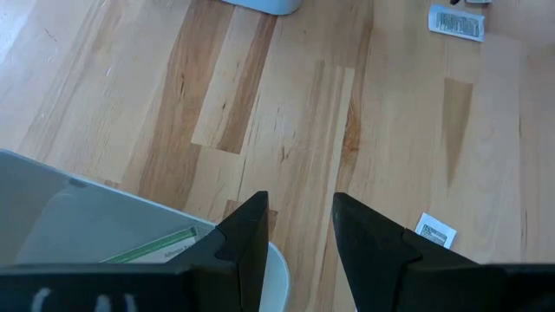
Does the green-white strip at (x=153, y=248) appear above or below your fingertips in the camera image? Below
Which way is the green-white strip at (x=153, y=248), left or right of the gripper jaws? Left
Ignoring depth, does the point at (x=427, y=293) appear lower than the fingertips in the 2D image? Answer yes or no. Yes
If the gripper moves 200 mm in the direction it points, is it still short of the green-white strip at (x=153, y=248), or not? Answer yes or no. No
